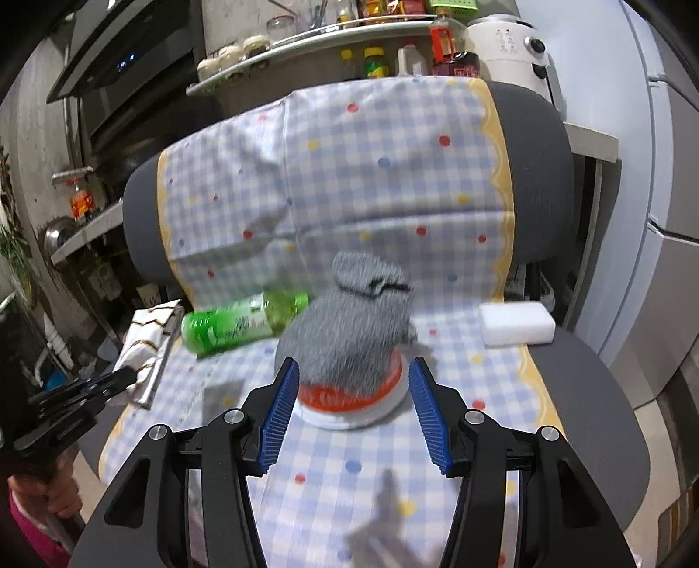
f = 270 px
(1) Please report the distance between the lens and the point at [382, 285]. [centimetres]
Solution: It's 24.2 cm away.
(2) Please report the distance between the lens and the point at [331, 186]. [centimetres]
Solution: It's 32.2 cm away.
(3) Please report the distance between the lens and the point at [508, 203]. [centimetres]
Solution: It's 29.4 cm away.
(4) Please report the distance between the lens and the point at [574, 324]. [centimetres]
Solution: It's 52.5 cm away.
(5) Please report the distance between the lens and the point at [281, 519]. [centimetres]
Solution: It's 16.8 cm away.
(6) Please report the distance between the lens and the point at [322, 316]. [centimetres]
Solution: It's 24.7 cm away.
